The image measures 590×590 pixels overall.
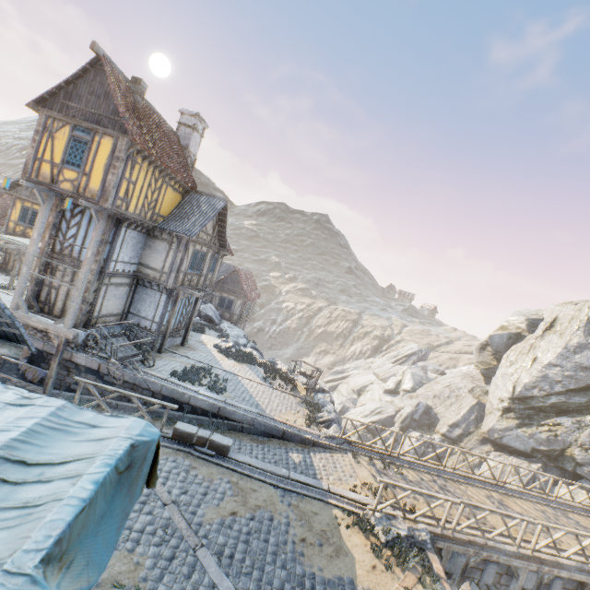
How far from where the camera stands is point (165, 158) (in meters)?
15.2

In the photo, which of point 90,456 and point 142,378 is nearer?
point 90,456

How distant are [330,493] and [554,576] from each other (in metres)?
8.87

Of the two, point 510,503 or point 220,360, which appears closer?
point 510,503

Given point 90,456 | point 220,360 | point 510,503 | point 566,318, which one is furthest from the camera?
point 566,318

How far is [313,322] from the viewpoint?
66.4m

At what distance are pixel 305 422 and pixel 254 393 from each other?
3.30 metres

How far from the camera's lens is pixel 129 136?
40.0 feet

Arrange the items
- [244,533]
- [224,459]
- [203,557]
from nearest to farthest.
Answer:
1. [203,557]
2. [244,533]
3. [224,459]

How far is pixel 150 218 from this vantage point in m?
15.6

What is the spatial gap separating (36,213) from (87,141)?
1546 centimetres

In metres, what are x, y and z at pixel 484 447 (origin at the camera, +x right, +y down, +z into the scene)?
(17.30, 13.93, 26.94)

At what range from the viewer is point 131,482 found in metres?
4.70

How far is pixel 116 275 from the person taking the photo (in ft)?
50.3

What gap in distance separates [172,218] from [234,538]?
601 inches

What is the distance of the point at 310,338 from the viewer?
60.6 metres

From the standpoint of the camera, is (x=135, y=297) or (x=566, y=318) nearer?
(x=135, y=297)

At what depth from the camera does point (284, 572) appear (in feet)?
22.7

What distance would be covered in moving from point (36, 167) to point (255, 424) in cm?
1469

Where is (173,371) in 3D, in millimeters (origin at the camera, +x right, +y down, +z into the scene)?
(-6280, 3940, 15281)

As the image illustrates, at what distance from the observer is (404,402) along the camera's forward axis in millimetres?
36156

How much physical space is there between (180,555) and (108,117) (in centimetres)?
1551

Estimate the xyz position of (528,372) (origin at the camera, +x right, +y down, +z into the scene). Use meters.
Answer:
(19.83, 6.61, 25.03)
